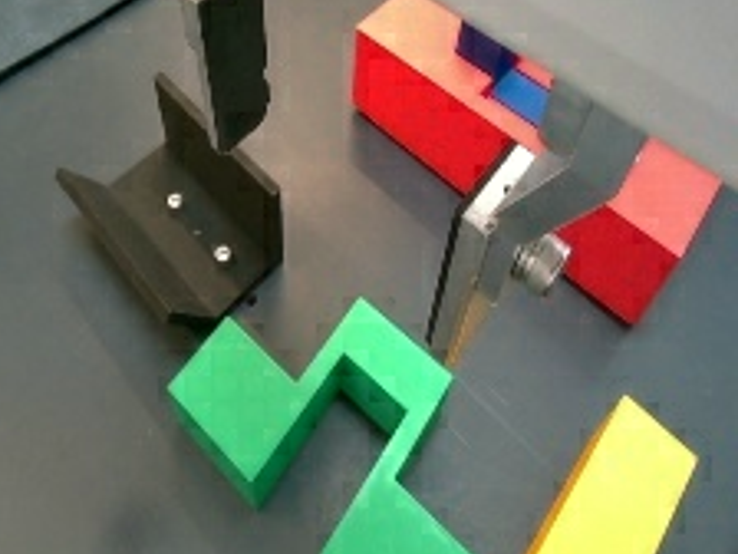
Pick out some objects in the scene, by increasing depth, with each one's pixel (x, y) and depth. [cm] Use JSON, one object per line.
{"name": "blue block", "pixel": [472, 44], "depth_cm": 33.8}
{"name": "black metal bracket", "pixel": [192, 229], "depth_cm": 34.2}
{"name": "blue block", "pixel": [515, 90], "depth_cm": 34.7}

